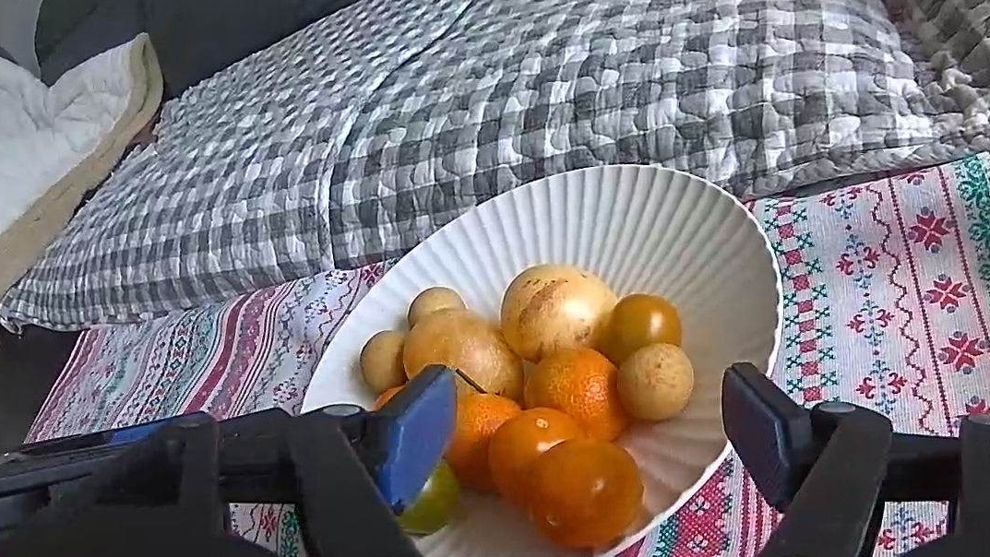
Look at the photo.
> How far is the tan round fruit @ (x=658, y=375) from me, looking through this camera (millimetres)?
216 millimetres
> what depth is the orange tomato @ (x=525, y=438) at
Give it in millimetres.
205 millimetres
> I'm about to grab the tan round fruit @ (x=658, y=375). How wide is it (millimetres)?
25 millimetres
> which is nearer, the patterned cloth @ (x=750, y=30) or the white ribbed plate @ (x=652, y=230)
the white ribbed plate
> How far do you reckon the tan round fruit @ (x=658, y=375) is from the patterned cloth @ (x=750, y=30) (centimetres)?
21.2 centimetres
